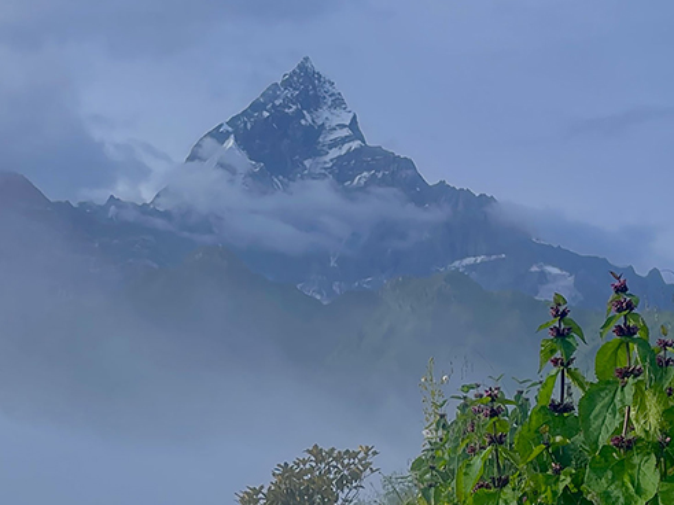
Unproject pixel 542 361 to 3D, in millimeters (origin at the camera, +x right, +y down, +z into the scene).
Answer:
(777, 416, 3642)

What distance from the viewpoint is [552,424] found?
3511 millimetres

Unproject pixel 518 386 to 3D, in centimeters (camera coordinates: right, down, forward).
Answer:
(124, 92, 661)

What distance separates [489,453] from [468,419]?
12.8 ft

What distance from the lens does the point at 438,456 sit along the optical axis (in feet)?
22.9

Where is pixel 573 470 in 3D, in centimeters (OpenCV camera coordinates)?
(86, 80, 351)

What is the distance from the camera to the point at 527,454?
11.7 ft

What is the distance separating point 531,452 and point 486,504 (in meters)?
0.29

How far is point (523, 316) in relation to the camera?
18.8 m

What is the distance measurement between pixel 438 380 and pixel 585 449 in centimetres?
401

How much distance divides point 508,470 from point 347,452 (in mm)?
7868

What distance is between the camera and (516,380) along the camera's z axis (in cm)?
651

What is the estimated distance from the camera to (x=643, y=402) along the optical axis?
3360 mm

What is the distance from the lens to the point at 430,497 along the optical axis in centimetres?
666

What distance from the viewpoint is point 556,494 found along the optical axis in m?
3.48

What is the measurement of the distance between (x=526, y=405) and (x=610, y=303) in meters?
3.26

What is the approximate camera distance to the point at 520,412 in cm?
657
